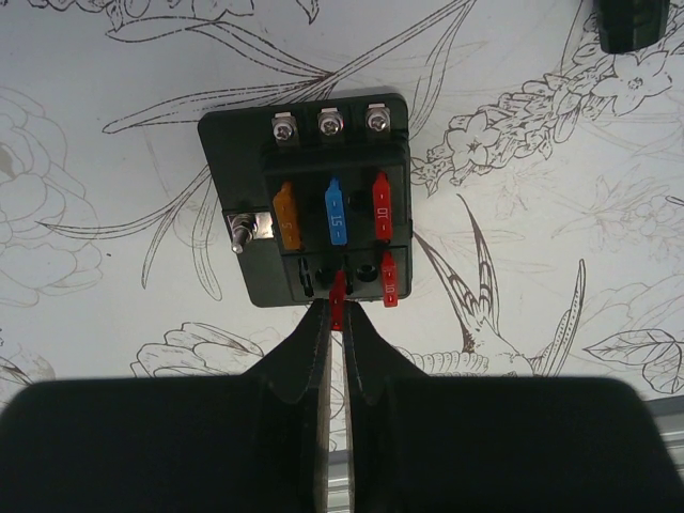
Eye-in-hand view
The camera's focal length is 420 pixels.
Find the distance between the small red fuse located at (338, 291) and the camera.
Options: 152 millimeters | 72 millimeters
152 millimeters
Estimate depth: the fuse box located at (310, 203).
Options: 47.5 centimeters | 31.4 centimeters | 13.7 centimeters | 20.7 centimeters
13.7 centimeters
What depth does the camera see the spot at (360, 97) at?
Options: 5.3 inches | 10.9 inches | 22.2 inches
5.3 inches
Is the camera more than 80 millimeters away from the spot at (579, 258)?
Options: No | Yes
Yes
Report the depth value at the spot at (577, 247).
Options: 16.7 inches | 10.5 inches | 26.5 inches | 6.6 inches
6.6 inches
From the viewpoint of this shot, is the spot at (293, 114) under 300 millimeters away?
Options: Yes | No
Yes
